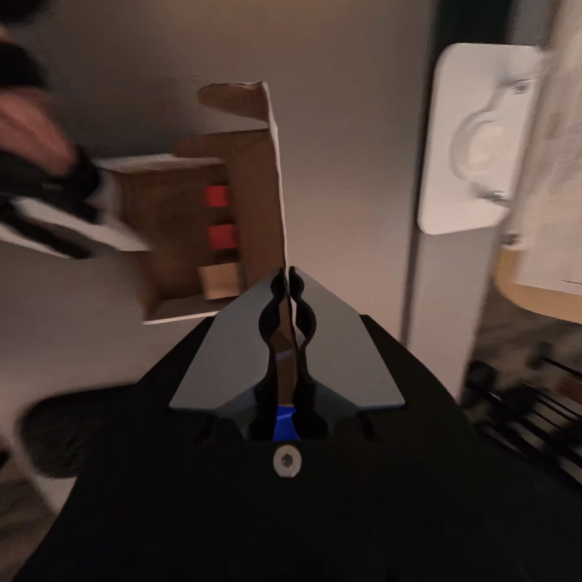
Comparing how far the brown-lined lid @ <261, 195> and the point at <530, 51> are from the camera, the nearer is the brown-lined lid @ <261, 195>.
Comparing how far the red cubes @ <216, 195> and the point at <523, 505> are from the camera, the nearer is the red cubes @ <216, 195>.
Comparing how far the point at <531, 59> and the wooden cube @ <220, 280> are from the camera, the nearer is the wooden cube @ <220, 280>.
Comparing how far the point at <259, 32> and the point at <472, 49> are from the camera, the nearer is the point at <259, 32>.
